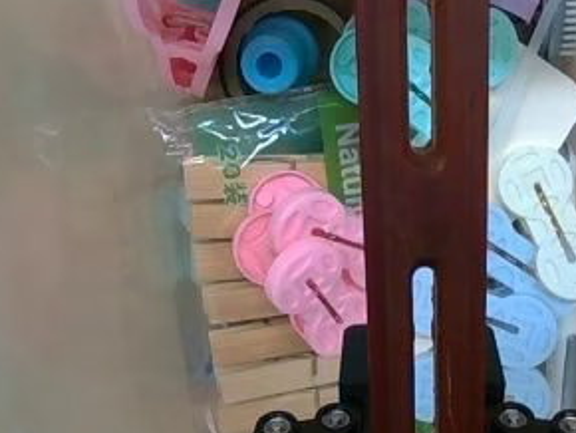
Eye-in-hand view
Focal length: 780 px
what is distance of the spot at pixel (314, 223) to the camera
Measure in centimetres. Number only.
24.3
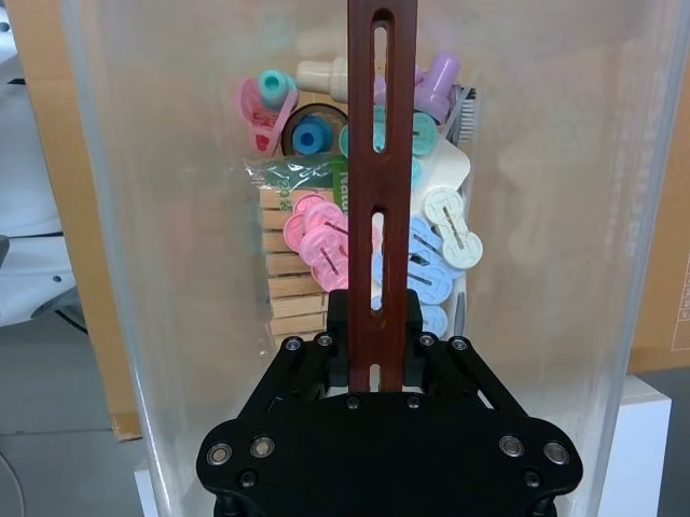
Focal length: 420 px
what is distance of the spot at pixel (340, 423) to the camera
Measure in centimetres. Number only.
11.5
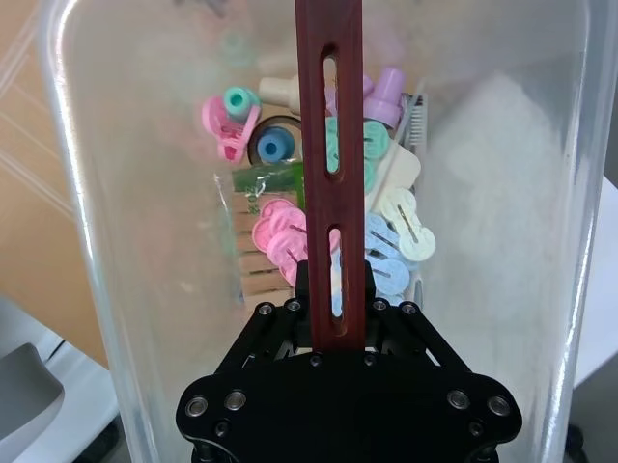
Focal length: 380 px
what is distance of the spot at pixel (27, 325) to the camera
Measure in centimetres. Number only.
59.7
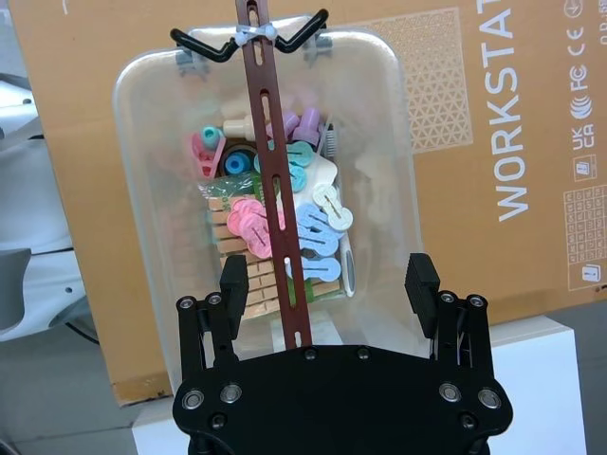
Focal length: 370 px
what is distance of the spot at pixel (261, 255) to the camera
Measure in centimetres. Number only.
36.3
